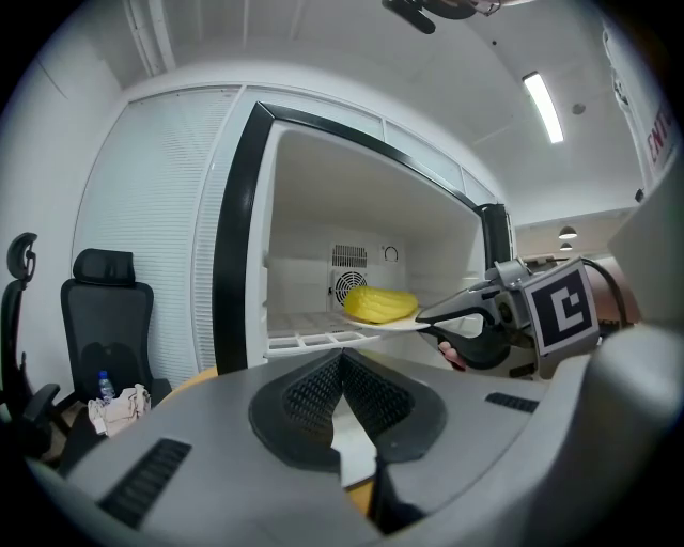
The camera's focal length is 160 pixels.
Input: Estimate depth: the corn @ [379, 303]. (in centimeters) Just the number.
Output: 20.1
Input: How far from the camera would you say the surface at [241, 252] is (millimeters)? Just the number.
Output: 90
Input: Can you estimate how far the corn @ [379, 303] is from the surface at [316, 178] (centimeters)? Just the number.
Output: 17.0
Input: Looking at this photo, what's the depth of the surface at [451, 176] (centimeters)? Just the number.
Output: 126.0
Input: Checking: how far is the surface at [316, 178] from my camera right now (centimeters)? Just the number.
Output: 16.8
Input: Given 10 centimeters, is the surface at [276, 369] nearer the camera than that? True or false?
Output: True
